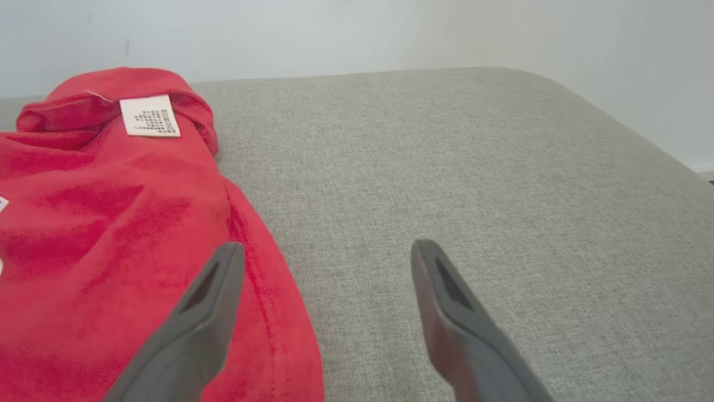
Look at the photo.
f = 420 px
[request] For this image, is point (38, 60) less than 900 millimetres away from the camera?
[a] No
[b] Yes
[reply] [b]
[request] Can you estimate how far point (38, 60) is from point (251, 154)?
[a] 103 millimetres
[b] 210 millimetres
[c] 51 millimetres
[d] 426 millimetres
[reply] [d]
[request] I want the one farther from the camera, point (494, 168) or point (456, 92).
[a] point (456, 92)
[b] point (494, 168)
[reply] [a]
[request] From the camera's point of view, is point (251, 154) or point (263, 56) farther away?
[a] point (263, 56)
[b] point (251, 154)
[reply] [a]
[request] How far back from the lens is point (400, 218)?
[a] 225 millimetres
[b] 381 millimetres
[reply] [a]
[request] How far into the scene is point (257, 177), counting from the camera?
[a] 474 millimetres
[b] 249 millimetres
[c] 131 millimetres
[reply] [b]
[request] How far apart are point (257, 177) and point (400, 218) in real space, point to point?
[a] 89 millimetres
[b] 193 millimetres
[c] 131 millimetres
[reply] [a]
[request] Find the real distance, not the image one, between point (263, 56) and point (456, 92).
[a] 283 millimetres
[b] 514 millimetres
[reply] [a]
